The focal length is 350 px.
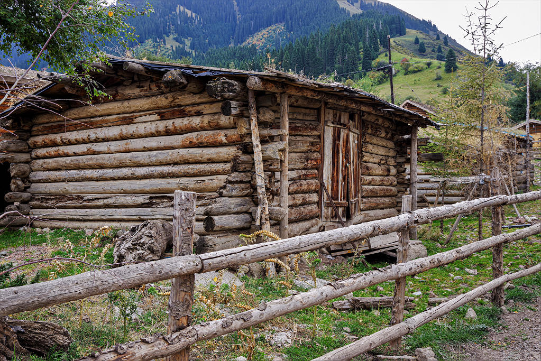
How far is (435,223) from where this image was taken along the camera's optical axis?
12.9m

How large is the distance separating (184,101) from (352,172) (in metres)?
5.02

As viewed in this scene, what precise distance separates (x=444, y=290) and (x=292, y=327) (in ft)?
11.4

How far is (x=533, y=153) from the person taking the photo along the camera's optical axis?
2331 centimetres

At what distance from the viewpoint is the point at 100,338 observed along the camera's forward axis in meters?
3.63

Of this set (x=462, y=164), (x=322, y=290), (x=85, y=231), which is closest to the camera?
(x=322, y=290)

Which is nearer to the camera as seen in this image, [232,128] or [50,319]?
[50,319]

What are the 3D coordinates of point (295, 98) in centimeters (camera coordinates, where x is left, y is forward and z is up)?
(-57, 798, 185)

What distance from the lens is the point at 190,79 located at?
742cm

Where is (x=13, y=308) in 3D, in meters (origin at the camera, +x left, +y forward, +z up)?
(1.42, 1.95, -0.71)

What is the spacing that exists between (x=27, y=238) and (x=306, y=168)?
7.47 meters

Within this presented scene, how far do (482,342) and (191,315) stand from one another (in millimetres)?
3526

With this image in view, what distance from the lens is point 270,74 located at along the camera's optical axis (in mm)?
6504

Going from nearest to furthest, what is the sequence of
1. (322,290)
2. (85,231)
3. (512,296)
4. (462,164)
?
(322,290)
(512,296)
(85,231)
(462,164)

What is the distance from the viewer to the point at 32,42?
298 inches

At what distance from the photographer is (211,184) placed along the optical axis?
738 centimetres

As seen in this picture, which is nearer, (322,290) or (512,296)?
(322,290)

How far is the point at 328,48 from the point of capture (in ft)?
217

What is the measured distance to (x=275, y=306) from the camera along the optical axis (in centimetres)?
309

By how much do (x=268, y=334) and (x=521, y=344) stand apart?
295cm

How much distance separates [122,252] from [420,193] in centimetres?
1284

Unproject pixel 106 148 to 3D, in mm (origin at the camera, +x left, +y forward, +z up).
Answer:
(4218, 9086, 827)

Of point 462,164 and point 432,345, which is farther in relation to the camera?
point 462,164
